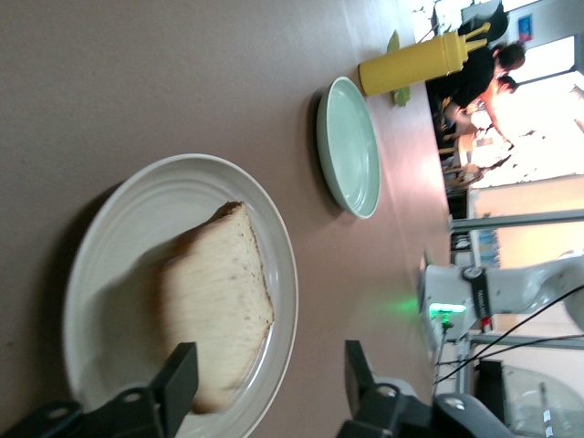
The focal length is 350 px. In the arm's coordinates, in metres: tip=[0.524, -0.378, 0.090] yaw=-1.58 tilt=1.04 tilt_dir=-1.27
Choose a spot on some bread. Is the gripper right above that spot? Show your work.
Bread: pixel (213, 300)
Going straight down, the gripper lands at: (199, 348)
Error right in the picture ~ 0.008 m
Error up in the picture ~ 0.025 m
Picture right, in the arm's axes = (cos(yaw), sin(yaw)) = (cos(-1.58), sin(-1.58)) = (-0.009, -1.000)
Picture up, in the arm's axes = (-sin(yaw), cos(yaw)) = (1.000, -0.009)
Move = error right * picture right + error up * picture up = 0.008 * (-0.009, -1.000) + 0.025 * (1.000, -0.009) = (0.025, -0.008) m
Target = tip + move = (0.524, -0.378) + (0.025, -0.008) = (0.549, -0.386) m
Distance to move = sqrt(0.025**2 + (-0.008)**2) = 0.026 m
Lined up (within 0.02 m)? 0.026 >= 0.02, so no
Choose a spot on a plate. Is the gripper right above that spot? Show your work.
Plate: pixel (345, 134)
Going straight down, the gripper lands at: (199, 348)
Error right in the picture ~ 0.323 m
Error up in the picture ~ 0.256 m
Picture right, in the arm's axes = (cos(yaw), sin(yaw)) = (cos(-1.58), sin(-1.58)) = (-0.009, -1.000)
Picture up, in the arm's axes = (-sin(yaw), cos(yaw)) = (1.000, -0.009)
Move = error right * picture right + error up * picture up = 0.323 * (-0.009, -1.000) + 0.256 * (1.000, -0.009) = (0.253, -0.325) m
Target = tip + move = (0.524, -0.378) + (0.253, -0.325) = (0.777, -0.703) m
Distance to move = sqrt(0.253**2 + (-0.325)**2) = 0.412 m
Lined up (within 0.02 m)? 0.412 >= 0.02, so no
